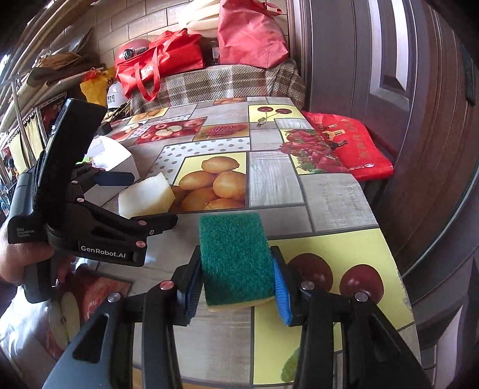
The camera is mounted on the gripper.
Input: Based on this photo, what's the distance between the green-topped yellow scouring sponge at (236, 260) and the red bag at (343, 147)?
Output: 52.4 centimeters
Input: Checking: how far is the green-topped yellow scouring sponge at (236, 260) from my camera right now?
Output: 10.1 centimeters
Input: I want to know how far the checked cloth at (221, 83) is from the camera.
Output: 58.4 centimeters
Input: Pick the farther one: the point at (184, 308) or the red bag at (343, 147).
Output: the red bag at (343, 147)
Input: For the log: distance between the point at (256, 52) and the checked cloth at (221, 83)?
Output: 18.5 centimeters
Input: Which object lies further away from the lens, the point at (252, 251) or the point at (156, 237)?
Output: the point at (156, 237)
Input: At what distance from the camera does the point at (218, 236) appear?
Output: 11.0 centimeters
